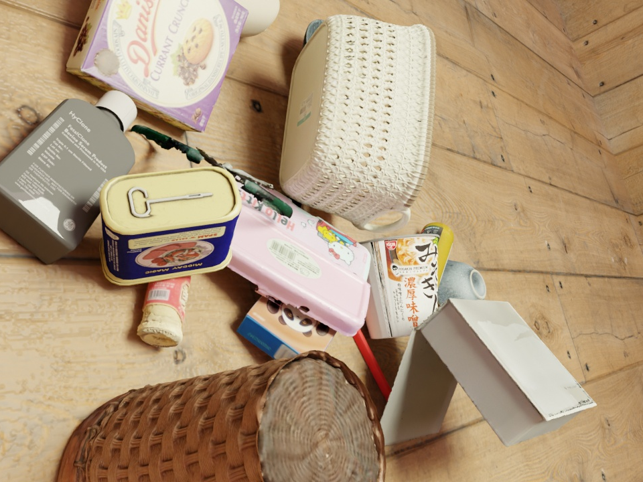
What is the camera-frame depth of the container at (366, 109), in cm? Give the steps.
Edges: (362, 16), (363, 230)
Real size across the view ~ 25.7 cm
Apparent size = sqrt((363 - 362)**2 + (230 - 16)**2) = 214 px
Focal length ~ 610 px
Depth = focal length * real size / apparent size = 610 * 25.7 / 214 = 73.3 cm
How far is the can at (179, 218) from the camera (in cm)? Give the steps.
Edges: (99, 206), (241, 206)
Real size across the view ~ 12.0 cm
Apparent size = 241 - 99 = 142 px
Depth = focal length * real size / apparent size = 610 * 12.0 / 142 = 51.5 cm
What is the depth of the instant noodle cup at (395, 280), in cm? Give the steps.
Edges: (399, 236), (399, 337)
Real size across the view ~ 13.1 cm
Apparent size = 337 - 236 = 101 px
Depth = focal length * real size / apparent size = 610 * 13.1 / 101 = 79.1 cm
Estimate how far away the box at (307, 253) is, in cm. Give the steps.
Edges: (235, 226), (369, 291)
Real size across the view ~ 16.3 cm
Apparent size = sqrt((369 - 235)**2 + (291 - 226)**2) = 149 px
Depth = focal length * real size / apparent size = 610 * 16.3 / 149 = 66.7 cm
